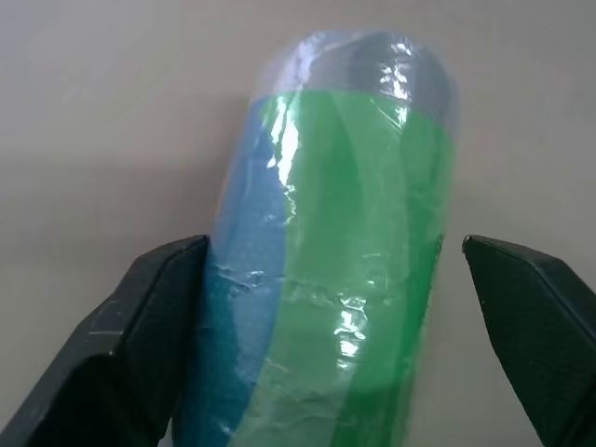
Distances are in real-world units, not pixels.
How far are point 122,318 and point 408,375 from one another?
5.3 centimetres

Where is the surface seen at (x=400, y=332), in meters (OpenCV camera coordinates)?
(0.020, 0.021, 0.070)

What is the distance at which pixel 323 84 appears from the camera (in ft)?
0.26

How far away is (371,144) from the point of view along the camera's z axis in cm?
7.6

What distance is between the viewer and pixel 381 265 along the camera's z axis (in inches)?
2.78

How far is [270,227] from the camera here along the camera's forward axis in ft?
0.24

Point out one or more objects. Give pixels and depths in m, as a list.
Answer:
- cylinder (335, 270): 0.070 m

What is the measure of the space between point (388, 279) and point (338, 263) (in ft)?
0.03

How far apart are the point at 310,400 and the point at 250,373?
0.01 meters

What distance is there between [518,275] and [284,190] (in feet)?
0.17

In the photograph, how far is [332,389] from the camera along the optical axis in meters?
0.06

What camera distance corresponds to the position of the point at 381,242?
2.82 inches

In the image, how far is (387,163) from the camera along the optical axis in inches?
2.98

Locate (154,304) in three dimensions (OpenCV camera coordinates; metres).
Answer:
(-0.025, 0.014, 0.065)

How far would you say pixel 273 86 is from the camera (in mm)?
87
